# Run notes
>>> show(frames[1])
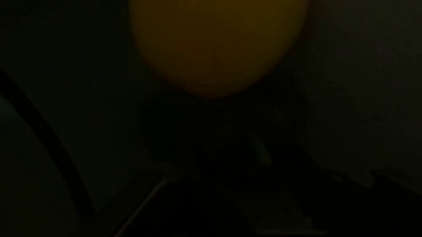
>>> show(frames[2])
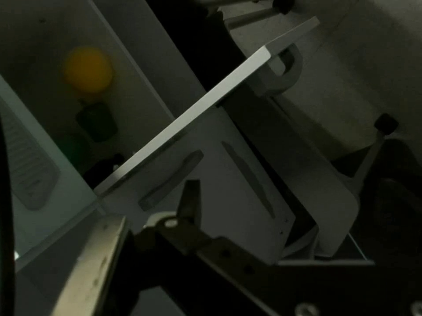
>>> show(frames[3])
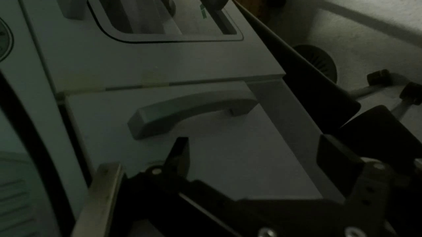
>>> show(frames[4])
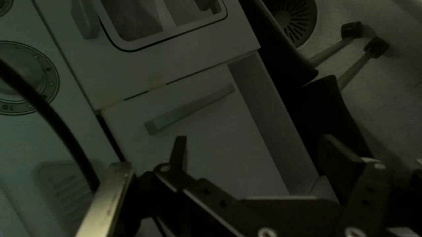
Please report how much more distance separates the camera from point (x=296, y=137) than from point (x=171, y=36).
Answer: 0.099 meters
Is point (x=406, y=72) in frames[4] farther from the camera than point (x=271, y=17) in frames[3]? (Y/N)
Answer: N
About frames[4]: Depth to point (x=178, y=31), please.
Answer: 0.274 meters
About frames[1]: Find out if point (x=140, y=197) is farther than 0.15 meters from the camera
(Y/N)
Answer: N
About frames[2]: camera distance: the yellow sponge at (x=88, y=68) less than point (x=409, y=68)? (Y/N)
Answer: Y
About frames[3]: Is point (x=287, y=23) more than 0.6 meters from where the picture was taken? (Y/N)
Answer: Y
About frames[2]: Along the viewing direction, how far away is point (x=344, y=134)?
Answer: 0.995 meters
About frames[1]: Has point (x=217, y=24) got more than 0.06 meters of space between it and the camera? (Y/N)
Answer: Y
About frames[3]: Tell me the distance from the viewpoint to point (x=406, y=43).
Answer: 0.650 meters
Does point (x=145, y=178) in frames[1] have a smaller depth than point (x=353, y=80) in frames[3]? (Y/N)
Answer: Y
